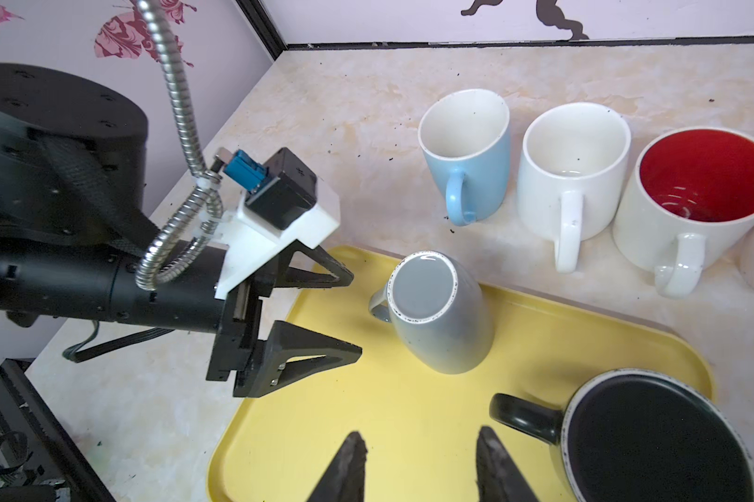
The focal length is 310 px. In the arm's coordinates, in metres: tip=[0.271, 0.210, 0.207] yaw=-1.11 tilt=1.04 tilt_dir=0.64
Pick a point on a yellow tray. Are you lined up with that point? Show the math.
Yellow tray: at (416, 412)
Spot straight below the gripper: (490, 467)
Offset right in the picture ≈ -0.060 m
Offset up in the picture ≈ 0.040 m
Picture right, in the arm's axes = (cos(yaw), sin(yaw)) = (cos(-1.11), sin(-1.11)) = (0.445, -0.896)
Picture up, in the arm's axes = (-sin(yaw), cos(yaw)) = (0.896, 0.445)
Move = offset right × picture right + offset up × picture up = -0.060 × (0.445, -0.896) + 0.040 × (0.896, 0.445) = (0.009, 0.072) m
Target = tip + move = (0.271, 0.210) + (0.009, 0.072) = (0.280, 0.282) m
Distance to move = √(0.009² + 0.072²) = 0.073 m
Lined up (within 0.02 m)? 0.073 ≥ 0.02, so no
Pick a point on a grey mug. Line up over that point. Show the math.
Grey mug: at (432, 302)
Spot straight below the gripper: (490, 467)
Offset right in the picture ≈ -0.019 m
Offset up in the picture ≈ 0.090 m
Picture right, in the arm's axes = (cos(yaw), sin(yaw)) = (cos(-1.11), sin(-1.11)) = (0.445, -0.896)
Picture up, in the arm's axes = (-sin(yaw), cos(yaw)) = (0.896, 0.445)
Move = offset right × picture right + offset up × picture up = -0.019 × (0.445, -0.896) + 0.090 × (0.896, 0.445) = (0.072, 0.057) m
Target = tip + move = (0.271, 0.210) + (0.072, 0.057) = (0.343, 0.267) m
Distance to move = √(0.072² + 0.057²) = 0.092 m
Already lined up (within 0.02 m)? 0.092 ≥ 0.02, so no
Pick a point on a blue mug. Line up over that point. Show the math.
Blue mug: at (463, 127)
Spot straight below the gripper: (490, 467)
Offset right in the picture ≈ 0.013 m (measured parallel to the ground, though from here the point appears left of the landing spot)
Offset up in the picture ≈ 0.277 m
Picture right, in the arm's axes = (cos(yaw), sin(yaw)) = (cos(-1.11), sin(-1.11)) = (0.445, -0.896)
Picture up, in the arm's axes = (-sin(yaw), cos(yaw)) = (0.896, 0.445)
Move = offset right × picture right + offset up × picture up = 0.013 × (0.445, -0.896) + 0.277 × (0.896, 0.445) = (0.254, 0.112) m
Target = tip + move = (0.271, 0.210) + (0.254, 0.112) = (0.525, 0.322) m
Distance to move = √(0.254² + 0.112²) = 0.278 m
Already lined up (within 0.02 m)? 0.278 ≥ 0.02, so no
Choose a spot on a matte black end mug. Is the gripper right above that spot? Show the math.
Matte black end mug: at (656, 460)
Spot straight below the gripper: (490, 467)
Offset right in the picture ≈ 0.091 m
Offset up in the picture ≈ 0.001 m
Picture right, in the arm's axes = (cos(yaw), sin(yaw)) = (cos(-1.11), sin(-1.11)) = (0.445, -0.896)
Picture up, in the arm's axes = (-sin(yaw), cos(yaw)) = (0.896, 0.445)
Move = offset right × picture right + offset up × picture up = 0.091 × (0.445, -0.896) + 0.001 × (0.896, 0.445) = (0.041, -0.081) m
Target = tip + move = (0.271, 0.210) + (0.041, -0.081) = (0.312, 0.129) m
Distance to move = √(0.041² + (-0.081)²) = 0.091 m
Lined up (within 0.02 m)? 0.091 ≥ 0.02, so no
